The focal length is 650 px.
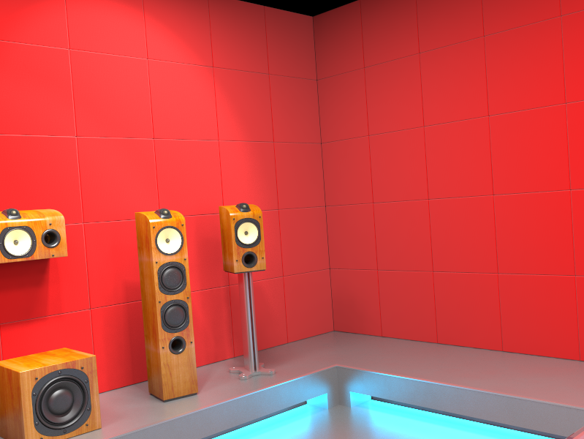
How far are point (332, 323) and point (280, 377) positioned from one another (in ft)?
4.43

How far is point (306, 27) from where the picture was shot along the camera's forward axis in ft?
16.7

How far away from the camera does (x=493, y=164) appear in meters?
4.04

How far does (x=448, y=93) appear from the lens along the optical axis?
425cm

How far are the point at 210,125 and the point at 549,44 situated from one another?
2.21 metres

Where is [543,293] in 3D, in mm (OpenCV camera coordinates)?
(1520, 444, 3843)

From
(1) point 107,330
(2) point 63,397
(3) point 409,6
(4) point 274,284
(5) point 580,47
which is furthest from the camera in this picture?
(4) point 274,284

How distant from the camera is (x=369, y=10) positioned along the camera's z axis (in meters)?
4.71

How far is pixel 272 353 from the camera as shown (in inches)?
179

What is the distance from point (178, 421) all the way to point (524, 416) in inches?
67.6

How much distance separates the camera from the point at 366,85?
15.7 feet

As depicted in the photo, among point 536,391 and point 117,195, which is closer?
point 536,391

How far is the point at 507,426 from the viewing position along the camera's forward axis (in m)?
3.41

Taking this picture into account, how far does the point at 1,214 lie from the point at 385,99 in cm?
263

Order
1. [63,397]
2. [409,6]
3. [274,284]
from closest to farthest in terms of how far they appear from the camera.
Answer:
1. [63,397]
2. [409,6]
3. [274,284]

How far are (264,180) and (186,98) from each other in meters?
0.83

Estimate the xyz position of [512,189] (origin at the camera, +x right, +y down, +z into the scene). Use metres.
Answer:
(1.37, -0.18, 3.95)

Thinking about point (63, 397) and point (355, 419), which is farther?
point (355, 419)

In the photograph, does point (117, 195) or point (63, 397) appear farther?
point (117, 195)

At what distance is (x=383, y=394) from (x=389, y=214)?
1400 millimetres

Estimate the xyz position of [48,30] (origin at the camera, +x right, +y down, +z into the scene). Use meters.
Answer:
(-1.36, -1.06, 3.72)

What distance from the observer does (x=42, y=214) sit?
3.47 m

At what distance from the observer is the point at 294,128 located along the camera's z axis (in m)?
4.96
